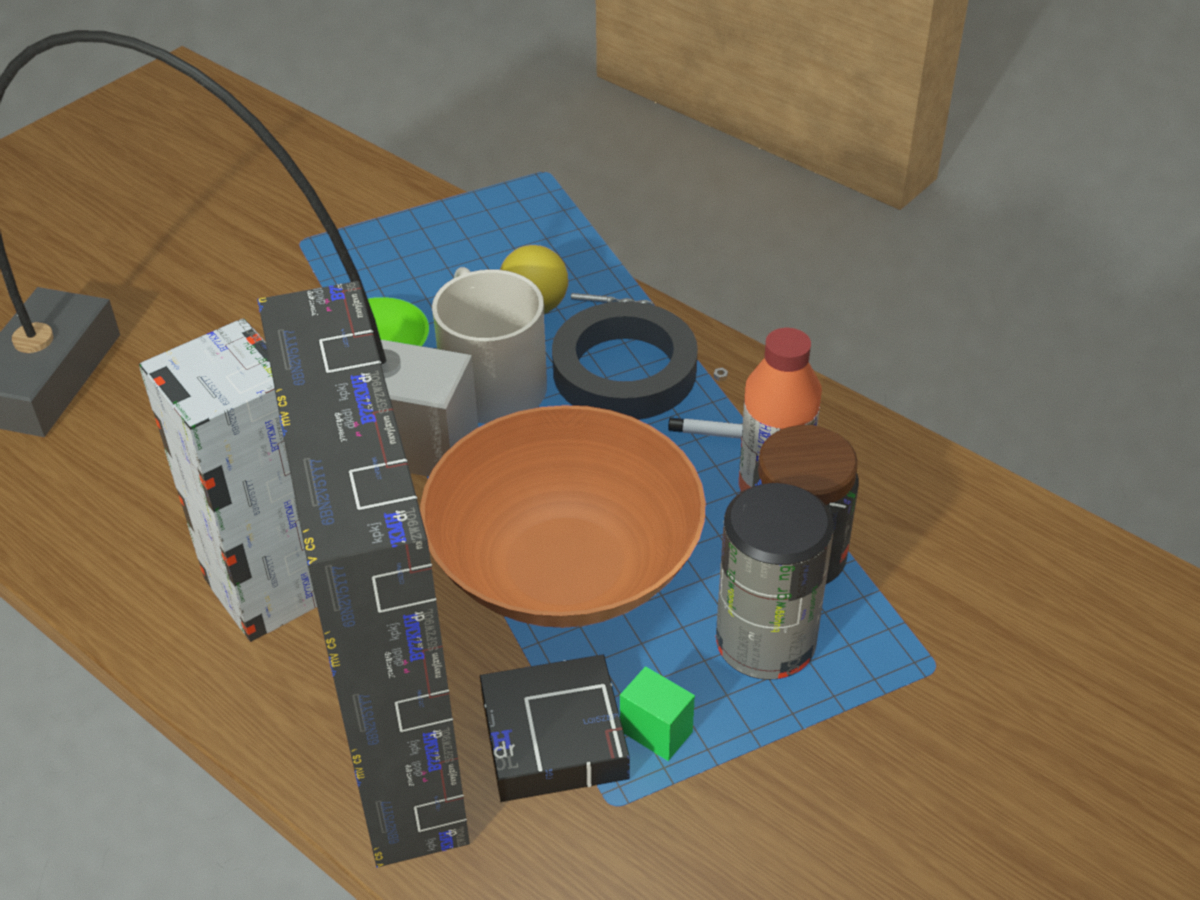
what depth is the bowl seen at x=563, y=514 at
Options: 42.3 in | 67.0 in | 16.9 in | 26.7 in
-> 42.3 in
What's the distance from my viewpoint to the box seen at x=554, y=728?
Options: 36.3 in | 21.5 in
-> 36.3 in
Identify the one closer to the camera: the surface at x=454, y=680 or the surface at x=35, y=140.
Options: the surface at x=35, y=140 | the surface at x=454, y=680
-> the surface at x=454, y=680
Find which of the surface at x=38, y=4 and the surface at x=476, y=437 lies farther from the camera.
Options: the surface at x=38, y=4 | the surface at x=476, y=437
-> the surface at x=38, y=4
